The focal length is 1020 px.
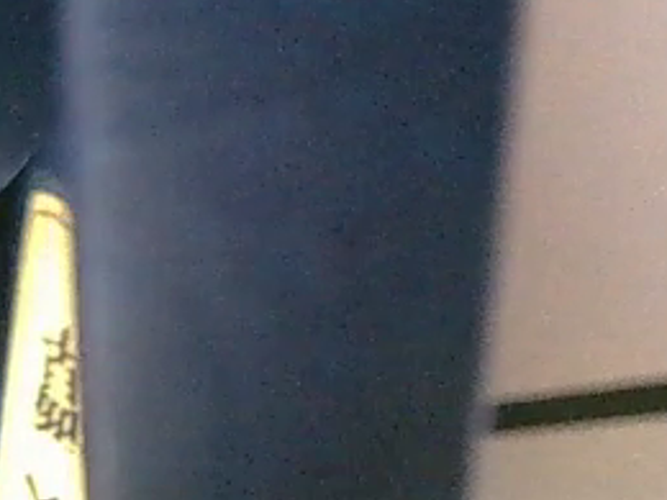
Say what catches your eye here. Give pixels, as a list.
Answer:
- dark blue book (278,116)

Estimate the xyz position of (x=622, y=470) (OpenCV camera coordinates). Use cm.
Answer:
(3.0, 2.3, 11.1)

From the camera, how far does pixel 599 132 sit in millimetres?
107

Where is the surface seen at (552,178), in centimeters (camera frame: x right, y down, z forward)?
(2.3, -0.8, 11.0)

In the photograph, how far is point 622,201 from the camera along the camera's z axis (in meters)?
0.107

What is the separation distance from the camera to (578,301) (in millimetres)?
111

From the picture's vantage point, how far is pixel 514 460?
0.116m

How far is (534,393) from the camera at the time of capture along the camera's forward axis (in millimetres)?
114

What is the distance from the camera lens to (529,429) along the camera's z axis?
0.115 m

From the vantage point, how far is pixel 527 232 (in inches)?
4.40

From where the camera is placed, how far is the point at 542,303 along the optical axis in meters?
0.112
